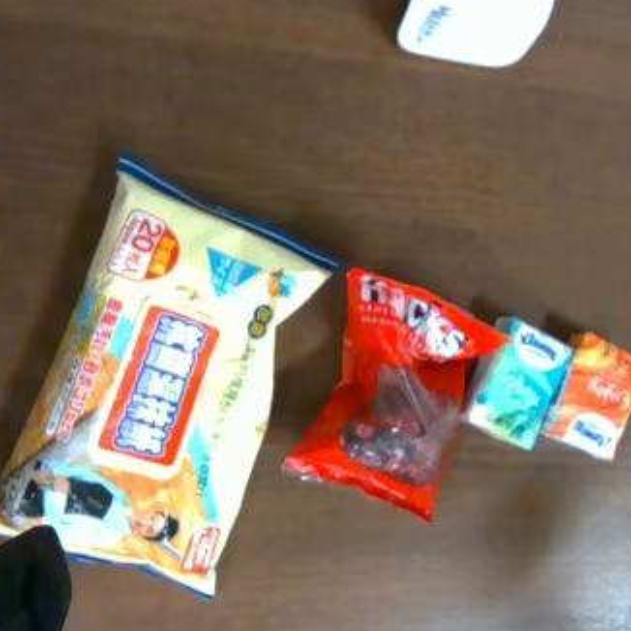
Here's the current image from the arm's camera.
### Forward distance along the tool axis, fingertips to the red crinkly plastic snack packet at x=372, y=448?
About 22.8 cm.

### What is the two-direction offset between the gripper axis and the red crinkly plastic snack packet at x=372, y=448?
Left 0.5 cm, down 14.6 cm.

